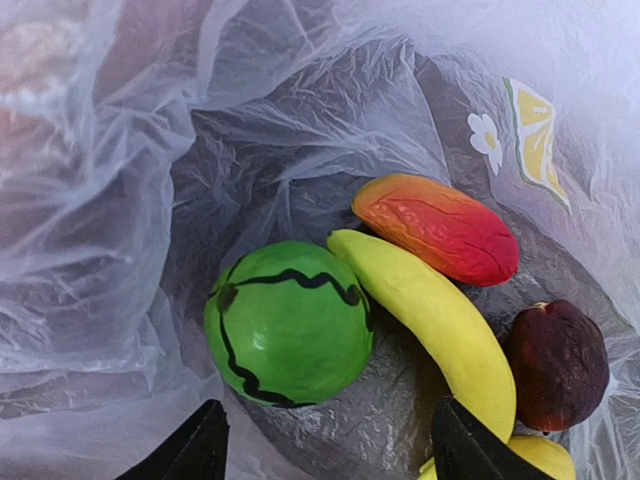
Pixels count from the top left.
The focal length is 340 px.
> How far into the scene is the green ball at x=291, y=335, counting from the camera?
12.4 centimeters
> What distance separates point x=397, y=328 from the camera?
20.5 centimeters
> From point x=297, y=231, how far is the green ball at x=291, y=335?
10.3 centimeters
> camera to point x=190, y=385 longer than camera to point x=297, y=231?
no
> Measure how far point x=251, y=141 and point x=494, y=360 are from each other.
21.0 centimeters
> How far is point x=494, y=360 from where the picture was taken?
14.5 centimeters
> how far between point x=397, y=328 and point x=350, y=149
13.0 centimeters
